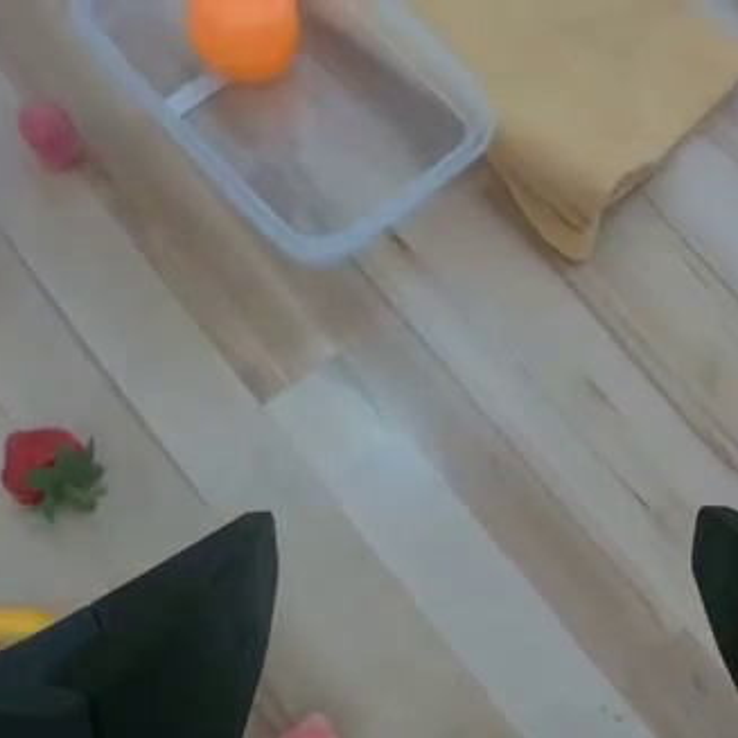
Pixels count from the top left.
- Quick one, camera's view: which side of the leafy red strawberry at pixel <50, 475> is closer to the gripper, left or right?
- Right
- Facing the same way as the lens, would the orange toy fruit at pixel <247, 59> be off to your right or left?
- Left
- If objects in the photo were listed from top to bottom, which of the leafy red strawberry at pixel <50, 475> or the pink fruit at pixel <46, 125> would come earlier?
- The pink fruit
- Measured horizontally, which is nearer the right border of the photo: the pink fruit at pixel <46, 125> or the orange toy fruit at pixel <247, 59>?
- The orange toy fruit
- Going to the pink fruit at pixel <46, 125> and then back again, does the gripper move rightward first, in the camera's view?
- No
